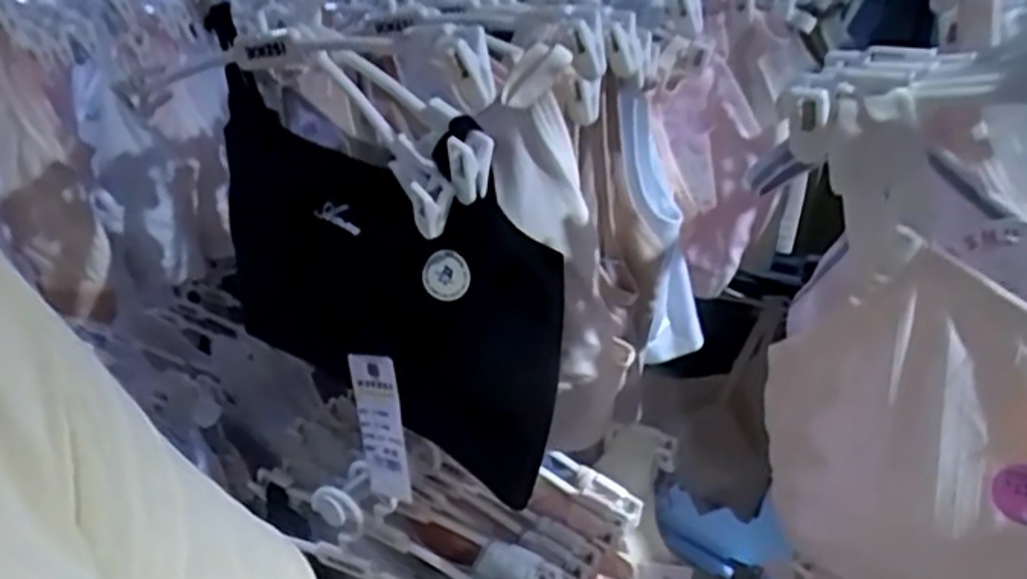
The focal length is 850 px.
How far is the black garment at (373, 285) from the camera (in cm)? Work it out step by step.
Edge pixels: (229, 66), (522, 507)
Actual size ~ 30.8 cm
Apparent size = sqrt((522 - 229)**2 + (507 - 66)**2) = 529 px
Depth = focal length * actual size / apparent size = 850 * 30.8 / 529 = 49.5 cm
